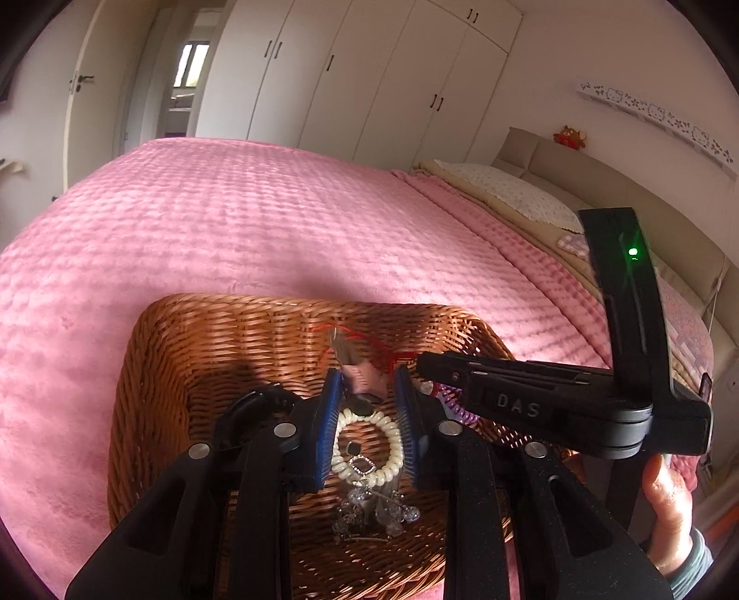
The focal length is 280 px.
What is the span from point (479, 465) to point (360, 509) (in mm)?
114

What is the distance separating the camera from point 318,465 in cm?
6.9

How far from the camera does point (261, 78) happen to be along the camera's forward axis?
1240 millimetres

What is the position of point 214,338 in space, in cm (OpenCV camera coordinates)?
(-10.8, 2.3, 17.7)

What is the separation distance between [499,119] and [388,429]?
8.107 ft

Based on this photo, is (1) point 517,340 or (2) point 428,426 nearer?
(2) point 428,426

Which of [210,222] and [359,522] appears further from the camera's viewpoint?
[210,222]

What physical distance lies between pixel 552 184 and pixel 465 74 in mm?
1207

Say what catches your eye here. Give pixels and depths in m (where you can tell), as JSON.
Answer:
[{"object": "pink bedspread", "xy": [277, 222], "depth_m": 0.421}, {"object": "black scrunchie", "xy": [250, 411], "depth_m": 0.144}, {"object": "wicker basket", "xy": [152, 369], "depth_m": 0.124}, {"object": "cream spiral hair tie", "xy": [393, 443]}, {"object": "pink star hair clip", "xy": [363, 376], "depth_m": 0.131}]

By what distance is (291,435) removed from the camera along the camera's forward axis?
7.6 centimetres

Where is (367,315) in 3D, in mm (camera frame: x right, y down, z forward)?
(-1, 8, 224)

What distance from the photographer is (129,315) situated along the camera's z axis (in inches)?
7.40

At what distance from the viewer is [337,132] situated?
169.3cm

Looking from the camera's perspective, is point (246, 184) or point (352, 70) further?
point (352, 70)

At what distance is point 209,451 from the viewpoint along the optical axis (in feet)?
0.210

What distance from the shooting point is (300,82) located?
1.360 metres

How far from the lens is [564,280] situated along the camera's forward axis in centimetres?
70.3

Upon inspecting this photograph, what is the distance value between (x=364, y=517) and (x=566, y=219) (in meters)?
1.264
